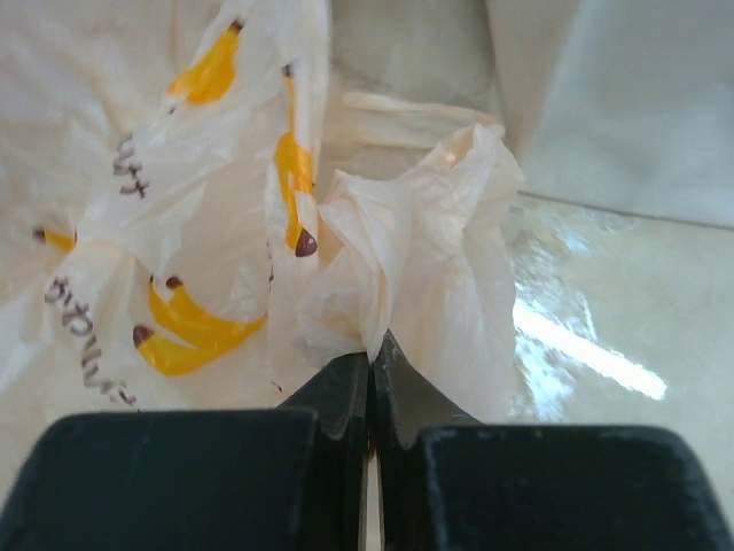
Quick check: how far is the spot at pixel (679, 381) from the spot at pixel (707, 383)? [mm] About 12 millimeters apart.
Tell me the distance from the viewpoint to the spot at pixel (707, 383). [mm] Close to 209 millimeters.
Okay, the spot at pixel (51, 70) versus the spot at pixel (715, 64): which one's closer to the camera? That's the spot at pixel (715, 64).
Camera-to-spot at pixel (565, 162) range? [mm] Somewhere near 207 millimeters.
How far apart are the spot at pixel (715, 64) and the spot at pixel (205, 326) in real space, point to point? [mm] 209 millimeters
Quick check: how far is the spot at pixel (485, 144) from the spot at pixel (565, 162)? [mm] About 68 millimeters, straight-line.
